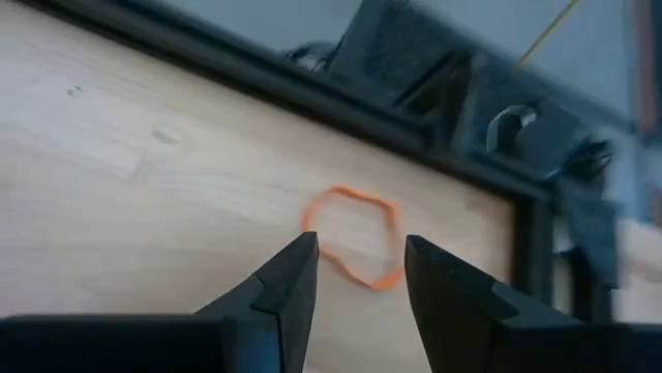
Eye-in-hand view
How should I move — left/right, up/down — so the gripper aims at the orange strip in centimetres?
1.8cm right and 5.9cm down to line up with the orange strip.
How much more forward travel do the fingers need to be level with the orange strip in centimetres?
5.9cm more.
